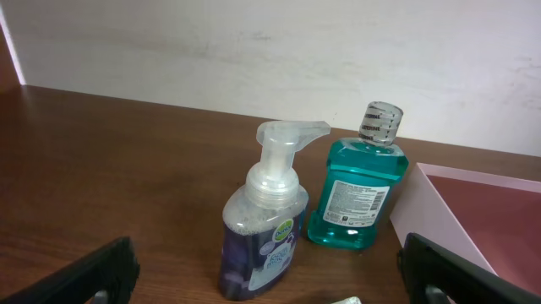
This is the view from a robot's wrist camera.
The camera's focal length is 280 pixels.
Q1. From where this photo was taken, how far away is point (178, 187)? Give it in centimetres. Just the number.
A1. 38.0

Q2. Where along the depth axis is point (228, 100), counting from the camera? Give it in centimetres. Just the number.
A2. 60.9

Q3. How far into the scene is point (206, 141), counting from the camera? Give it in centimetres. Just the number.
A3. 50.0

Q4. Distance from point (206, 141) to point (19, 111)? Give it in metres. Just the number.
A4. 0.358

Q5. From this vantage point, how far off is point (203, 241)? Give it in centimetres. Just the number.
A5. 30.5

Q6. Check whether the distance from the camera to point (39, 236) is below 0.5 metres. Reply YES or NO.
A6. YES

